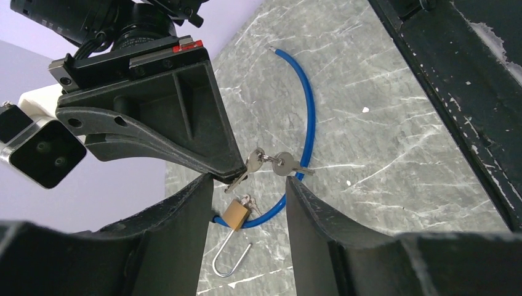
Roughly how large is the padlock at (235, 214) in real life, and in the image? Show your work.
Physical span ~ 4.6 cm
Edge pixels: (229, 225), (242, 204)
Span in the image = sqrt((242 - 229)**2 + (225 - 204)**2) = 25 px
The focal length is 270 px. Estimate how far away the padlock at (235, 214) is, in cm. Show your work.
Distance = focal length * physical span / span in the image = 270 * 4.6 / 25 = 49.7 cm
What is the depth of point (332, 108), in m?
0.42
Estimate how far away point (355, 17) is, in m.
0.43
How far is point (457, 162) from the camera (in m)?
0.28
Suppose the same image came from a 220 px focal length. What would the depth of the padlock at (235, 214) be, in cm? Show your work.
Distance = focal length * physical span / span in the image = 220 * 4.6 / 25 = 40.5 cm
